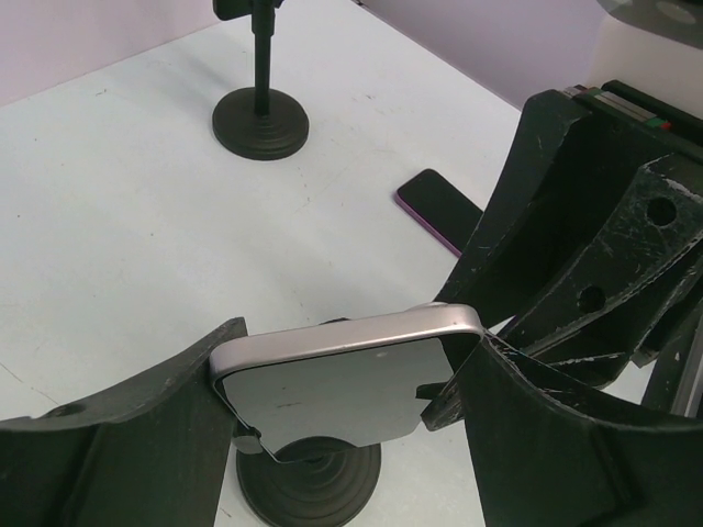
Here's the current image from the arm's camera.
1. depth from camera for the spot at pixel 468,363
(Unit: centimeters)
Approximately 12.5 centimeters.
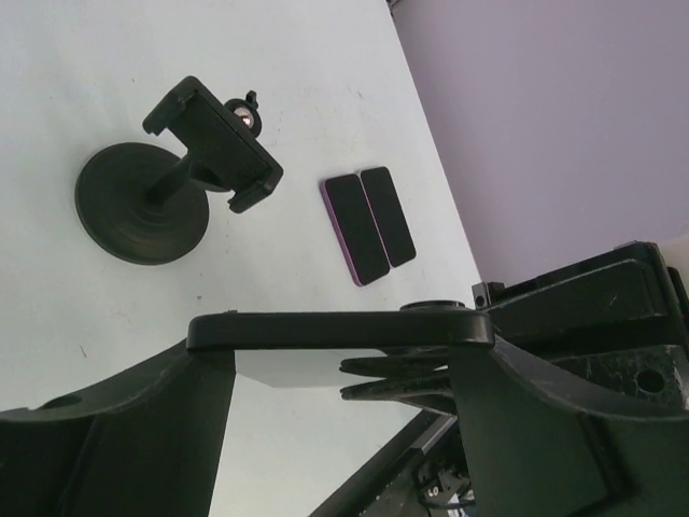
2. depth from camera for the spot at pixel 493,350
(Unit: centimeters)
Approximately 10.3 centimeters.
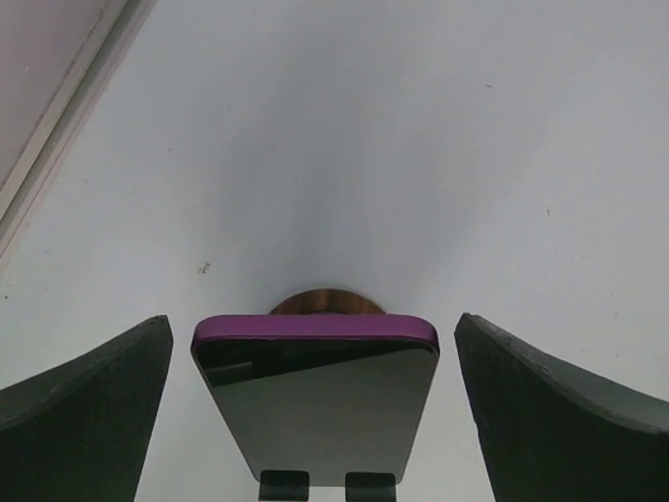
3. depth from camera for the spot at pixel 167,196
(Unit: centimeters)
Approximately 28.5 centimeters.
